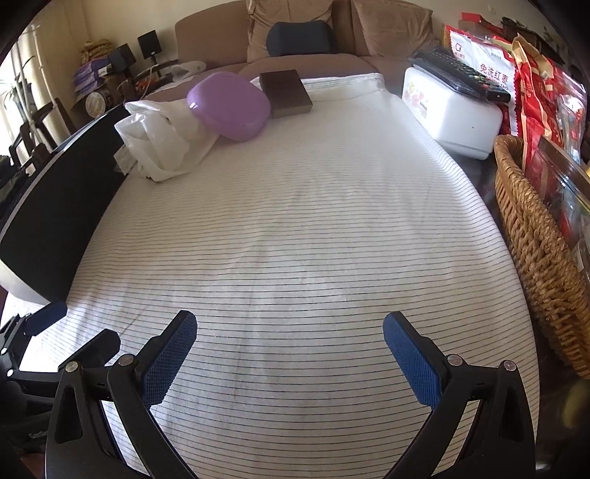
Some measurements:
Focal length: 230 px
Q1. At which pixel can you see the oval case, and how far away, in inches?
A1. <229, 105>, 10.4 inches

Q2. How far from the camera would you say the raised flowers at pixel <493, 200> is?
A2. Can't see any raised flowers.

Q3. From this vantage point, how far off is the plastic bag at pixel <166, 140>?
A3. 8.9 inches.

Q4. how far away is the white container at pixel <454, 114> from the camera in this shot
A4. 7.5 inches.

